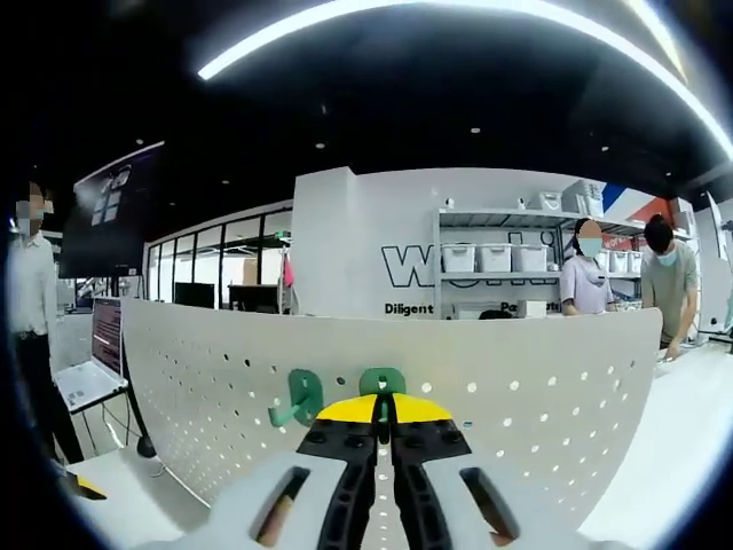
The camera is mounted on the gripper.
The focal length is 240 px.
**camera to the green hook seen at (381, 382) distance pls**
Roughly 12.5cm.

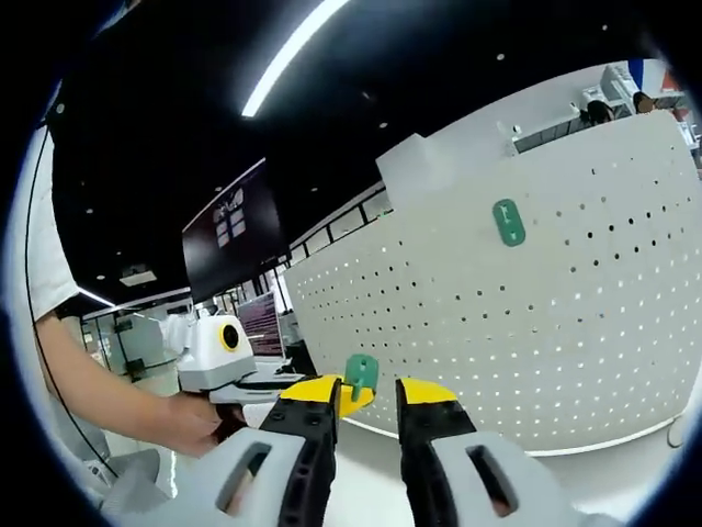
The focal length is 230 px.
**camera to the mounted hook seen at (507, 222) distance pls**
Roughly 18.7cm.

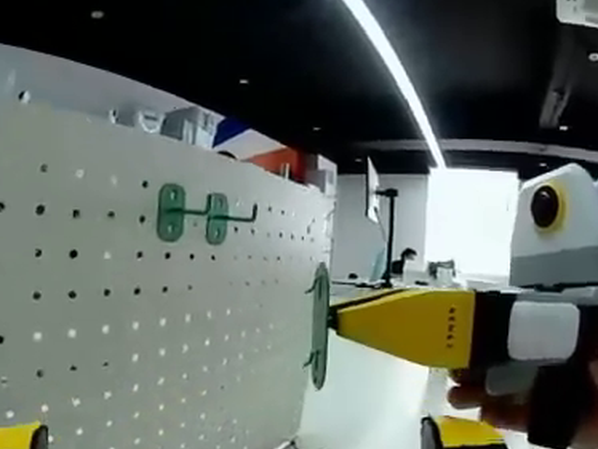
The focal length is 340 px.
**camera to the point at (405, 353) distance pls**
Roughly 10.5cm.

